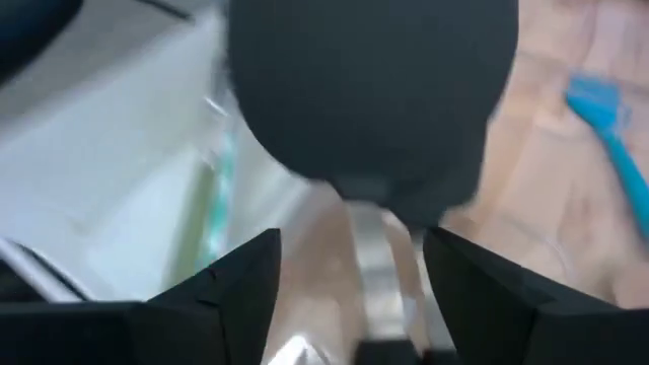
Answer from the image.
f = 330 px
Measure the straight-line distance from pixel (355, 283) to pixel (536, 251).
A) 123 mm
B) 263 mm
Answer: A) 123 mm
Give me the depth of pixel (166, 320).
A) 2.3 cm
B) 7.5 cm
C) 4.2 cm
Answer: C) 4.2 cm
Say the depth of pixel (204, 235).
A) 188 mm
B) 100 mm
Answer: A) 188 mm
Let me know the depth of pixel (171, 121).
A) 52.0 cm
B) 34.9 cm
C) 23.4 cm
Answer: C) 23.4 cm
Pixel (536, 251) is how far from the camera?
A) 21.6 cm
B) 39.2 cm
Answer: A) 21.6 cm
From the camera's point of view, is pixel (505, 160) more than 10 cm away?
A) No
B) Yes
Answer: B) Yes
